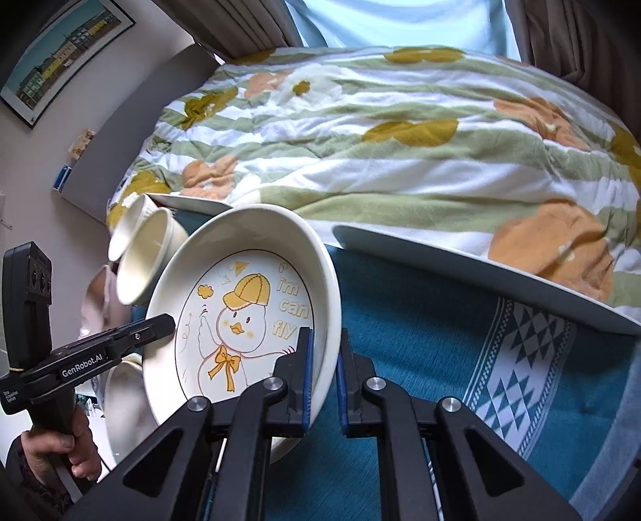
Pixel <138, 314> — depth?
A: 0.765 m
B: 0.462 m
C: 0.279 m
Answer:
C: 0.279 m
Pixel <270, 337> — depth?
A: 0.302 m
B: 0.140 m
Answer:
B: 0.140 m
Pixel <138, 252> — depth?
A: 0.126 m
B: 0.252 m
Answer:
B: 0.252 m
